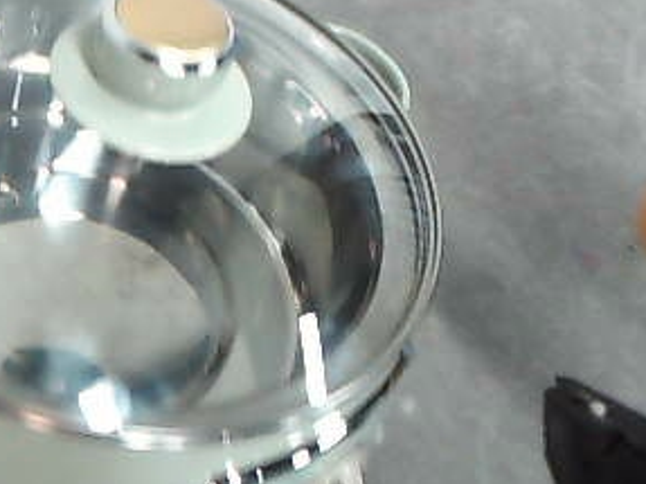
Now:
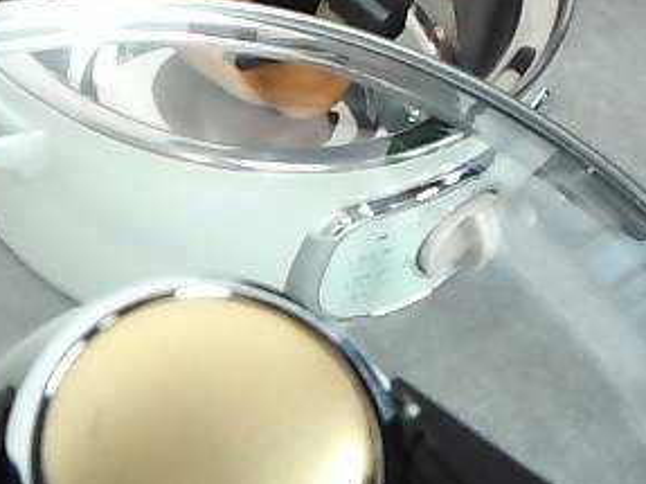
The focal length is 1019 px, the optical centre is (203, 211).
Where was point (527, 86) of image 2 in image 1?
[390, 341]
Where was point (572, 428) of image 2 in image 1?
out of view
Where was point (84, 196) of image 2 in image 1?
out of view
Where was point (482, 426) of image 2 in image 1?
out of view
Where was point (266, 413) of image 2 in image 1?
out of view
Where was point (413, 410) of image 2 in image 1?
on the gripper
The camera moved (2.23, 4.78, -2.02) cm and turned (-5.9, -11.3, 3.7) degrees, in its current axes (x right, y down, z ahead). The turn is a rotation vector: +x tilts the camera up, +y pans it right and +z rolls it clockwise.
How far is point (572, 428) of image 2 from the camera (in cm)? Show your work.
In image 1: out of view, so can't triangulate
Depth by eye ~ 42.2 cm
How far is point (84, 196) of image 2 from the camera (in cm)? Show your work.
In image 1: out of view, so can't triangulate
Depth by eye ~ 34.7 cm
